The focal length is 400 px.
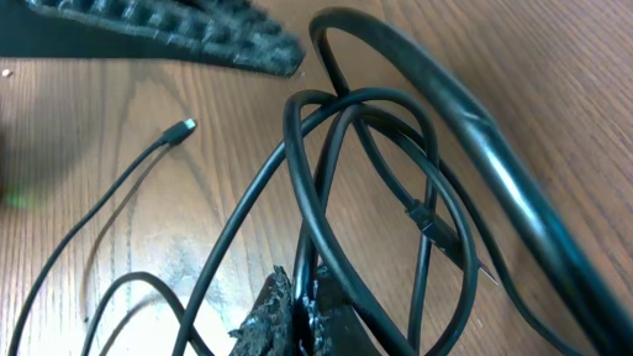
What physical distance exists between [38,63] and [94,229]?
224mm

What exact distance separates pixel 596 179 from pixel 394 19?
0.650 ft

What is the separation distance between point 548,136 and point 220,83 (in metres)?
0.259

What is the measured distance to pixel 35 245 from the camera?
0.994ft

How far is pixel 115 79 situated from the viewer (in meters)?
0.370

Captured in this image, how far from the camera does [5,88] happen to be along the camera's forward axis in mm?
389

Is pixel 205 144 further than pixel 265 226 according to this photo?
Yes

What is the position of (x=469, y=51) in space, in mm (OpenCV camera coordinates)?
(123, -102, 327)

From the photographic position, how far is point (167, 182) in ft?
1.021

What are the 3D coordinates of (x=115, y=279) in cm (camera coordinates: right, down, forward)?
(-14.5, 7.4, 28.1)

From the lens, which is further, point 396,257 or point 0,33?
point 396,257

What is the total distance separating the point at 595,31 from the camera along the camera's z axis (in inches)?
12.52

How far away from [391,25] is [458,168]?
146 mm

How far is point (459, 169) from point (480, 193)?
0.021 metres

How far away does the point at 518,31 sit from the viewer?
0.328 metres

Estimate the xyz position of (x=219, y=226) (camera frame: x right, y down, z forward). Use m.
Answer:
(-0.071, 0.035, 0.289)

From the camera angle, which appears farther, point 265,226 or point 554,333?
point 265,226

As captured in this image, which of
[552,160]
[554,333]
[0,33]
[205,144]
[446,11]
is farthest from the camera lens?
[446,11]

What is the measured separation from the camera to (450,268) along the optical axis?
25.5 centimetres

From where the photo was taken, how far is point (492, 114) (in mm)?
298

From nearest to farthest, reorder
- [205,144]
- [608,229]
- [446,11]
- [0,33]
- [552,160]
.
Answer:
[0,33] < [608,229] < [552,160] < [205,144] < [446,11]

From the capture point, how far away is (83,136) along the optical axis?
1.132 feet

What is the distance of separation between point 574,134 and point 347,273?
0.877ft
